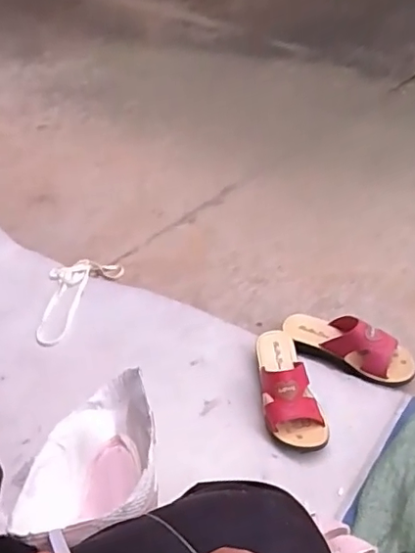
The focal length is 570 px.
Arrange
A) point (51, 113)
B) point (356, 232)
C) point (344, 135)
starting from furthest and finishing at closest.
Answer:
point (51, 113) > point (344, 135) > point (356, 232)

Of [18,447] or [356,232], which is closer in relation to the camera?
[18,447]

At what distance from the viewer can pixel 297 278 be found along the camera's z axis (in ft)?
3.681

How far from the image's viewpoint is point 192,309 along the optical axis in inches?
42.93

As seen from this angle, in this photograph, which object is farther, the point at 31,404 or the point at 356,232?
the point at 356,232

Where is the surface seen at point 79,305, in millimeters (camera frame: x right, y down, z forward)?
(-254, 62, 1129)

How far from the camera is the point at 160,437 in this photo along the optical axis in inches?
34.89

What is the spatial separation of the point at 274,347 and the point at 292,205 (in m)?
0.442

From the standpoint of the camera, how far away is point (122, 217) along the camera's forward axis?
1.352m

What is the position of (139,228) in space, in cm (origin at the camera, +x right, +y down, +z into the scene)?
(-15.5, -10.2, 132.2)

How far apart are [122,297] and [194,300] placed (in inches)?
5.66

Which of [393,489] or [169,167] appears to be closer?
[393,489]

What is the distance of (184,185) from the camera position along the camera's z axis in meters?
1.442

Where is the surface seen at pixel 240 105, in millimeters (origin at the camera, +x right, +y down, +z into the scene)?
(92, -470, 1688)

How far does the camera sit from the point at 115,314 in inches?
43.48

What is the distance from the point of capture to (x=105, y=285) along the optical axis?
117.1cm

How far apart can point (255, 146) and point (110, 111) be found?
1.737 feet

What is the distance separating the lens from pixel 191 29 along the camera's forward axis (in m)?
2.228

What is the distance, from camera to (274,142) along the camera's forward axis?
154.2cm

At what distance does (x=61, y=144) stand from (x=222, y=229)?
64.1 cm

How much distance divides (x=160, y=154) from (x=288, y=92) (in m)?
0.442

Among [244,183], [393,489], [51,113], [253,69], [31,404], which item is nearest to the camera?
[393,489]

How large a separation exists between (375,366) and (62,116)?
1250mm
